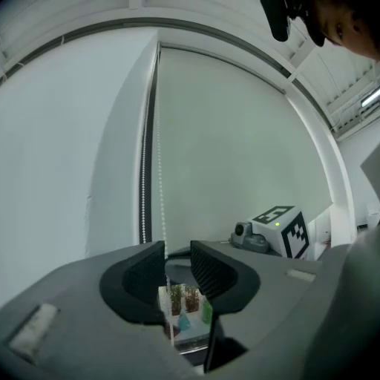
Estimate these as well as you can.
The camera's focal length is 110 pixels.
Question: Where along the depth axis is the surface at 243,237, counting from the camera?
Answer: The surface at 243,237 sits about 0.154 meters away.

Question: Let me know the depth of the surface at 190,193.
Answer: Somewhere near 0.264 meters.

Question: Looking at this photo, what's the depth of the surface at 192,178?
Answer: The camera is 0.275 meters from the surface at 192,178.

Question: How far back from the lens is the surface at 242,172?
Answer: That's 0.317 meters.

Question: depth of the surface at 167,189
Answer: Estimated at 0.254 meters.

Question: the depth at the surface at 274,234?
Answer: Maybe 0.111 meters.

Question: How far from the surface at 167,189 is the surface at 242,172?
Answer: Roughly 0.220 meters.

